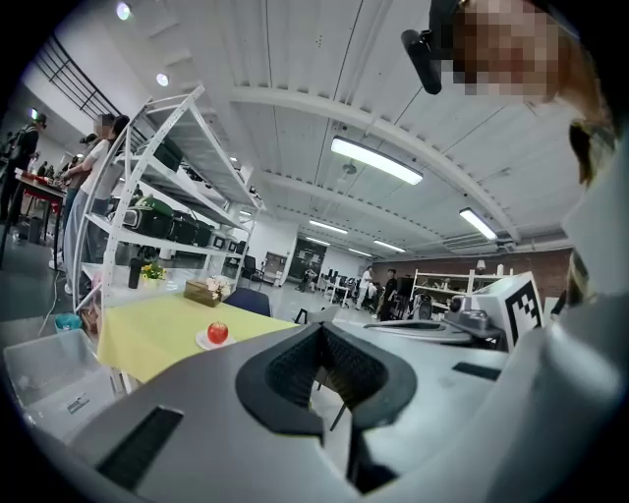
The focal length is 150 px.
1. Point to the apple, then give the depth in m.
<217, 333>, 0.4 m
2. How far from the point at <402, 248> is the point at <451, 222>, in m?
Around 1.8 m.
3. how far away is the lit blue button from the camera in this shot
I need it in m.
I can't tell, because I don't see any lit blue button.
